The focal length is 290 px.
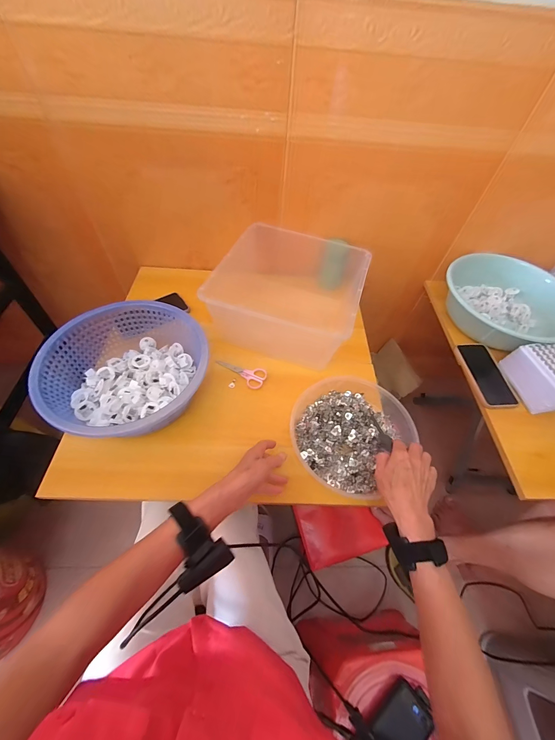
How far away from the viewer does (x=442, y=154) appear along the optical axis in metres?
0.60

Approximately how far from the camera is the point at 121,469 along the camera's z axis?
1.646 ft

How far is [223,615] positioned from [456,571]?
73.1 centimetres

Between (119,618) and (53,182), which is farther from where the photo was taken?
(53,182)

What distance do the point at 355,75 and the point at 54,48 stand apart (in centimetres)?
49.9

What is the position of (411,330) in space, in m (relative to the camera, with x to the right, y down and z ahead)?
(0.485, -0.145, 1.058)

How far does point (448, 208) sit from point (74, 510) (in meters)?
1.30

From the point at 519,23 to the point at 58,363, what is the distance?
36.50 inches

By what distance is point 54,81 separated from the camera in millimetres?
509

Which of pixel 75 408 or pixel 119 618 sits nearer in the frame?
pixel 119 618

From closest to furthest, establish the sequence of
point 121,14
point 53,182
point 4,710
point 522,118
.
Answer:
point 4,710 < point 121,14 < point 522,118 < point 53,182

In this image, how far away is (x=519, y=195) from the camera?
2.196ft

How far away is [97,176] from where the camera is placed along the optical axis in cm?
65.3

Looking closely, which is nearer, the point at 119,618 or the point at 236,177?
the point at 119,618

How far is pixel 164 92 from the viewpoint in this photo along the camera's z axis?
1.759 feet

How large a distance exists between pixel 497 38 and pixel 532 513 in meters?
0.87

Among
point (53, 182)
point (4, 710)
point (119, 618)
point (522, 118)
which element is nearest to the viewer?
point (4, 710)

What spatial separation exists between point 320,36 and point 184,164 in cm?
33.2

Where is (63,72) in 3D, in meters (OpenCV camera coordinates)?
(-0.367, -0.511, 0.501)

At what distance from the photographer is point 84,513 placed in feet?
2.89

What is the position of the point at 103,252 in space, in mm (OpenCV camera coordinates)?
(-471, -318, 791)

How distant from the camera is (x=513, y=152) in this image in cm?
59.3

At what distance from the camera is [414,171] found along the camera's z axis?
63.0 centimetres
